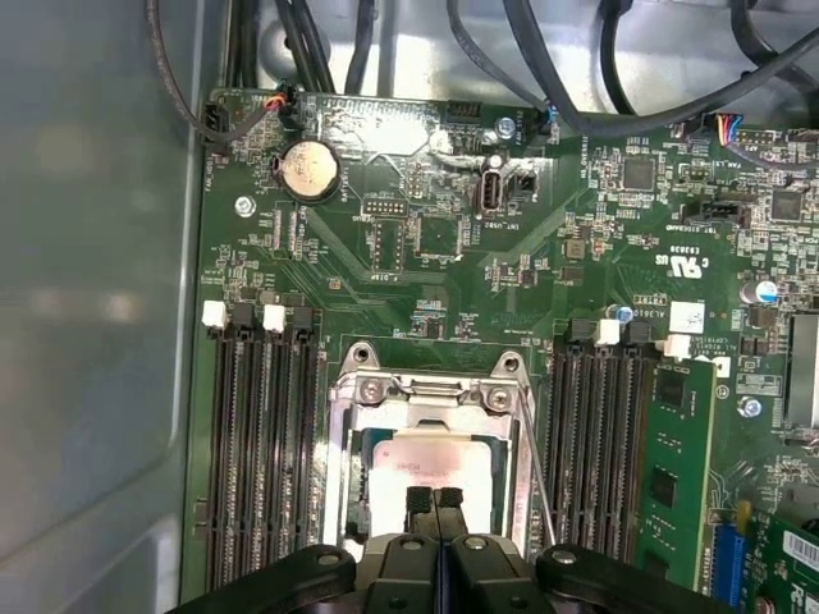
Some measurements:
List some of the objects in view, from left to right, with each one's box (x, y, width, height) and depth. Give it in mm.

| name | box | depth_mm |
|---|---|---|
| black cable | [146, 0, 123, 142] | 150 |
| green circuit board | [182, 93, 637, 507] | 189 |
| black RAM slot | [237, 340, 28, 237] | 186 |
| black cable | [241, 0, 19, 88] | 201 |
| black RAM slot | [265, 338, 25, 225] | 187 |
| black cable | [275, 0, 44, 92] | 196 |
| black RAM slot | [288, 339, 28, 211] | 186 |
| black cable | [292, 0, 43, 93] | 195 |
| black cable | [344, 0, 31, 95] | 202 |
| black cable | [504, 0, 315, 138] | 135 |
| black RAM slot | [555, 354, 29, 188] | 188 |
| black RAM slot | [569, 356, 30, 188] | 188 |
| black cable | [600, 0, 36, 115] | 193 |
| black RAM slot | [621, 354, 32, 208] | 185 |
| blue connector | [712, 524, 34, 84] | 186 |
| black cable | [724, 142, 95, 29] | 190 |

